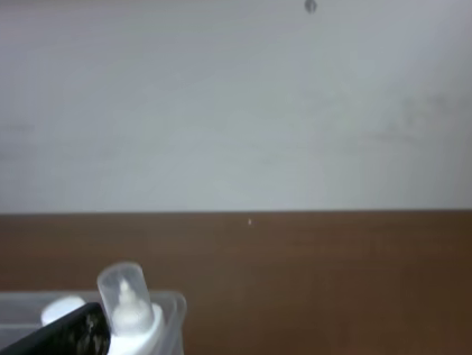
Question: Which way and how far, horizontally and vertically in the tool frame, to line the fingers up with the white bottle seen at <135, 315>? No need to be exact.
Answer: left: 4 inches and down: 5 inches

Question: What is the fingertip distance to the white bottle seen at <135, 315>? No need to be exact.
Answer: 8 inches

